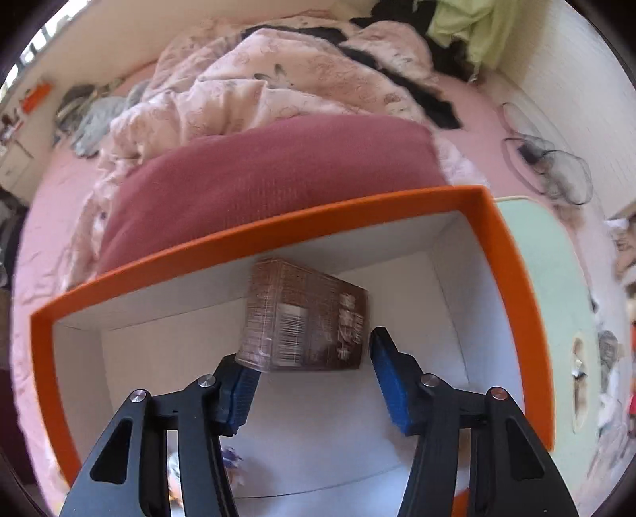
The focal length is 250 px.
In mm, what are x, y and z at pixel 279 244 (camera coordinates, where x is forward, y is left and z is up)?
(85, 13, 8)

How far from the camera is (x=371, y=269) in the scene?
130 mm

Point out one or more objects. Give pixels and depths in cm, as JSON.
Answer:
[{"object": "brown packet", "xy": [306, 318], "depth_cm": 8.6}, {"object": "orange box", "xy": [513, 278], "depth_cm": 7.2}]

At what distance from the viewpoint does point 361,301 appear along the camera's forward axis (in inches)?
4.60

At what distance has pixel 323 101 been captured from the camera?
265mm

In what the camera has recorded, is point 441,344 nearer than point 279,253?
No

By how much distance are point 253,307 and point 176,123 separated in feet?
0.967

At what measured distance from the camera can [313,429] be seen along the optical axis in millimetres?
104

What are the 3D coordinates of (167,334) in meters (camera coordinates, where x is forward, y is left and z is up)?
(0.118, 0.086, -0.038)

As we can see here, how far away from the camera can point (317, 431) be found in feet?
0.340

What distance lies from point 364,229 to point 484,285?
0.061m

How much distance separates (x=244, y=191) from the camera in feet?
0.491

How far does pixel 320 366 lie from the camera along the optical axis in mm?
87

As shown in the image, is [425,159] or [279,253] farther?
[425,159]

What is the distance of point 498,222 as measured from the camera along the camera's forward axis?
0.244ft

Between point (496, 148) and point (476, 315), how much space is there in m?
0.549

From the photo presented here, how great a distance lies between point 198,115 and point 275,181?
201mm

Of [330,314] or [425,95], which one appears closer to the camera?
[330,314]
